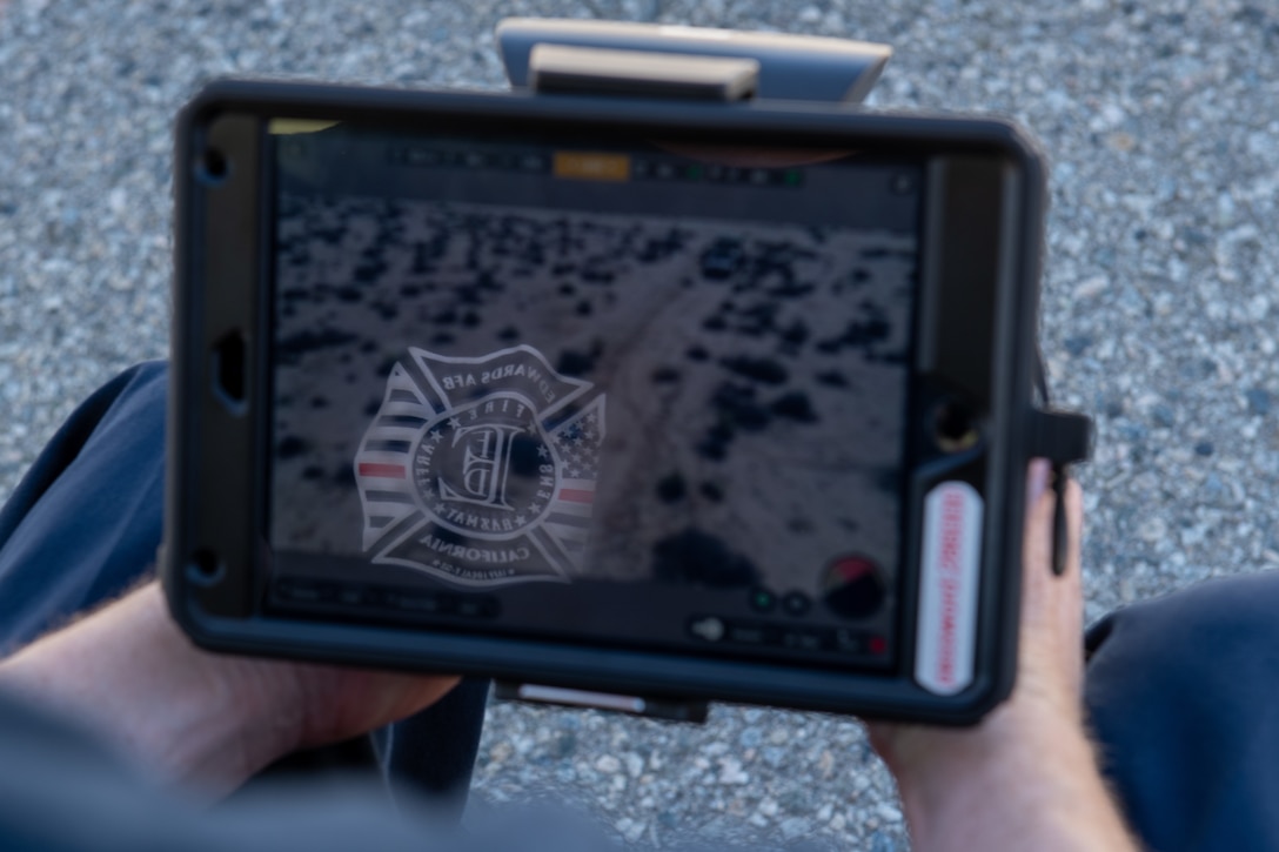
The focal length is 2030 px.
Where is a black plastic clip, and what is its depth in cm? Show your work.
Location: (1062, 454)
Opposite edges: (1059, 576), (1060, 410)
Size in pixels = √((1060 - 1059)² + (576 - 410)²) = 166 px
True size ≈ 4.0 cm
Depth = focal length · true size / size in pixels = 2030 · 4.0 / 166 = 48.9 cm
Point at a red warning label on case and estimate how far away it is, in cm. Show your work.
Location: (948, 588)
Opposite edges: (943, 692), (956, 482)
Size in pixels = √((956 - 943)² + (692 - 482)²) = 210 px
True size ≈ 5.2 cm
Depth = focal length · true size / size in pixels = 2030 · 5.2 / 210 = 50.3 cm
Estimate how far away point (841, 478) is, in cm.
51.4
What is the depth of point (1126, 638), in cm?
62.6
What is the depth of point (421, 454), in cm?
53.5
